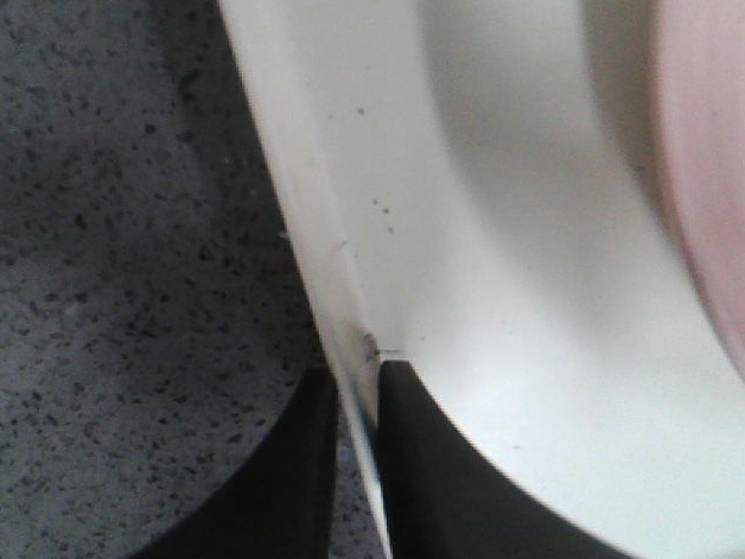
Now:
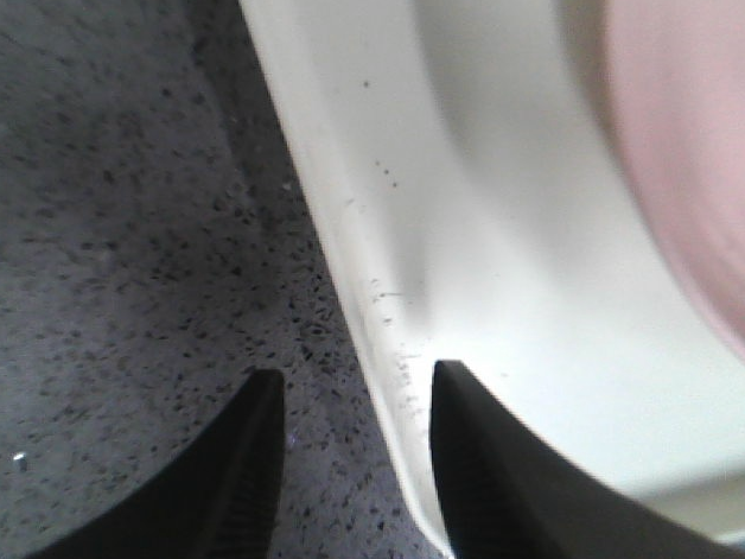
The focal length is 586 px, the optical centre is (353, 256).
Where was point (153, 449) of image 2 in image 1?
[123, 525]
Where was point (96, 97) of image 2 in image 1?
[69, 132]
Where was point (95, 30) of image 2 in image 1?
[71, 57]
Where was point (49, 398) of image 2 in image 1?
[3, 466]
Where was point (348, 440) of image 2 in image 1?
[346, 519]
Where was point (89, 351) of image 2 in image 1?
[51, 415]
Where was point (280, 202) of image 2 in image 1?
[275, 251]
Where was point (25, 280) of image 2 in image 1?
out of view
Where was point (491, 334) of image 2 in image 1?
[503, 399]
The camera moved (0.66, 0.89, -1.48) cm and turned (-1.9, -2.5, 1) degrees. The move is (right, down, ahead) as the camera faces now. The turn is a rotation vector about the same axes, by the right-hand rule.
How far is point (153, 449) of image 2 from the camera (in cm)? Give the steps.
In image 1: (123, 525)
Lens distortion: small
Corrected for the turn = (123, 525) rotated by (1.9, 2.5, -1) degrees = (159, 501)
Disparity in y = 501 − 449 = 52 px
Pixels from centre = 501 − 256 = 245 px
Depth = (focal length × move down − pixels from centre × move ahead) / disparity = (586 × 0.89 − 245 × (-1.48)) / 52 = (521.54 − (-362.6)) / 52 = 884.14 / 52 = 17.0 cm
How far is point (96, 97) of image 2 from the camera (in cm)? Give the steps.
In image 1: (69, 132)
Lens distortion: small
Corrected for the turn = (69, 132) rotated by (1.9, 2.5, -1) degrees = (96, 119)
Disparity in y = 119 − 97 = 22 px
Pixels from centre = 119 − 256 = -137 px
Depth = (focal length × move down − pixels from centre × move ahead) / disparity = (586 × 0.89 − (-137) × (-1.48)) / 22 = (521.54 − 202.76) / 22 = 318.78 / 22 = 14.5 cm
